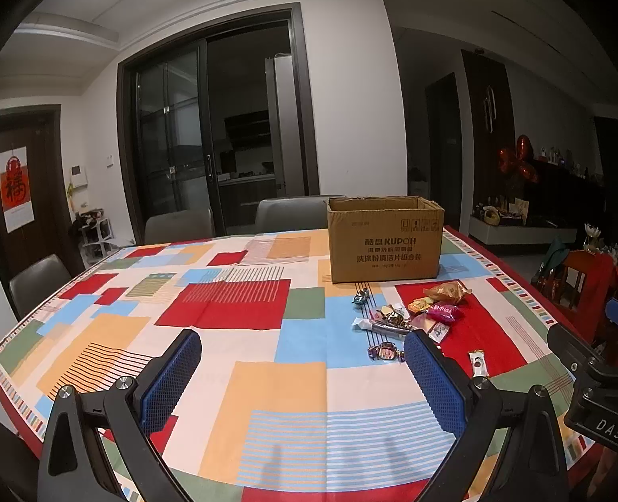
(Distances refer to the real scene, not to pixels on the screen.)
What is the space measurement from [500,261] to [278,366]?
23.63 inches

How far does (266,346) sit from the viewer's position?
338 mm

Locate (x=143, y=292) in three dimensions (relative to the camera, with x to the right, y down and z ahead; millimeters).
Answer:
(-421, 101, 517)

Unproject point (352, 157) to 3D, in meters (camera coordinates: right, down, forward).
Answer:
(0.275, -0.594, 1.463)

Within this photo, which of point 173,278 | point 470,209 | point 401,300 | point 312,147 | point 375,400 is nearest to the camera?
point 375,400

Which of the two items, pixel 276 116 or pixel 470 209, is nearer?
pixel 276 116

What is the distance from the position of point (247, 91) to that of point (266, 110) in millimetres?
462

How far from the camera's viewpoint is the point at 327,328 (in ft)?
1.216

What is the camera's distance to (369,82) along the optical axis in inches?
49.83

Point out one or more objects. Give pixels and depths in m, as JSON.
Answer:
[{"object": "open brown cardboard box", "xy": [385, 246], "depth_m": 0.459}]

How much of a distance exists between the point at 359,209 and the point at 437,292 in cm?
28.0

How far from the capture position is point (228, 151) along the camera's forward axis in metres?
3.653

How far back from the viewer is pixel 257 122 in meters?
3.260

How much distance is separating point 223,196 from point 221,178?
288 mm

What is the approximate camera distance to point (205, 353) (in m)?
0.325

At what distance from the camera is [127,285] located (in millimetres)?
555

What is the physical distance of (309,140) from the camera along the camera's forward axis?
4.711 feet

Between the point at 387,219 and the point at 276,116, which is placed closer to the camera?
the point at 387,219
